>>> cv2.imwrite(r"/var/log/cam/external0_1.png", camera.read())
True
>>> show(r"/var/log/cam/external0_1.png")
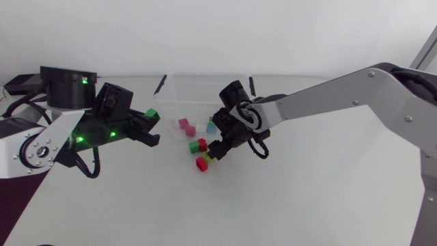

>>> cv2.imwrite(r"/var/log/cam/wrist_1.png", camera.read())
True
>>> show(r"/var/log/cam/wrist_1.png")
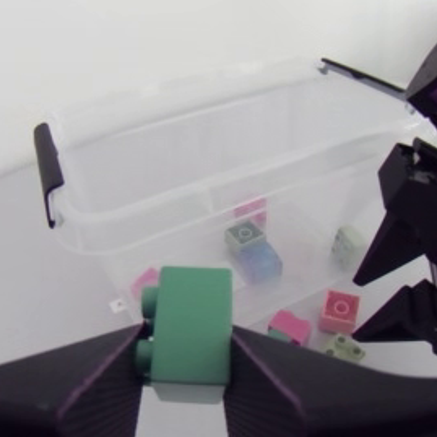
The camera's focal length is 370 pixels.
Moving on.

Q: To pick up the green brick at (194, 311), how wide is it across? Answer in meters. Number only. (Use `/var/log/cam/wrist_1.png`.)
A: 0.020
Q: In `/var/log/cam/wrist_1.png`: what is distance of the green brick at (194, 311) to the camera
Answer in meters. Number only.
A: 0.093
